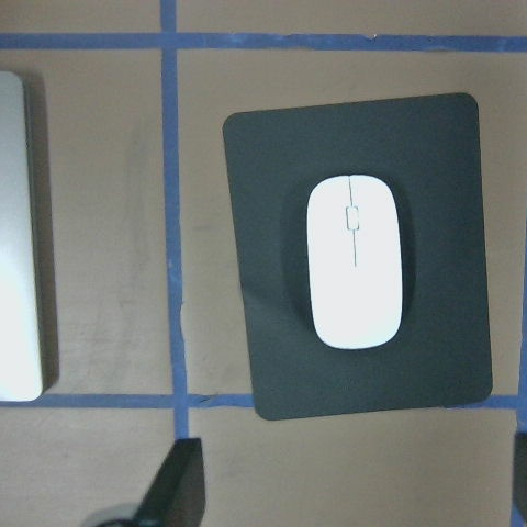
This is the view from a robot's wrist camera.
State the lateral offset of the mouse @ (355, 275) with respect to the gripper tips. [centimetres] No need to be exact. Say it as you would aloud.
right by one centimetre
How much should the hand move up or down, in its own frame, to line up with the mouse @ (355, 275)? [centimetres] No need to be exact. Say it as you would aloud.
up by three centimetres
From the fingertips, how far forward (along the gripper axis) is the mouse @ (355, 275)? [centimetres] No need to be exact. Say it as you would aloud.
sixteen centimetres
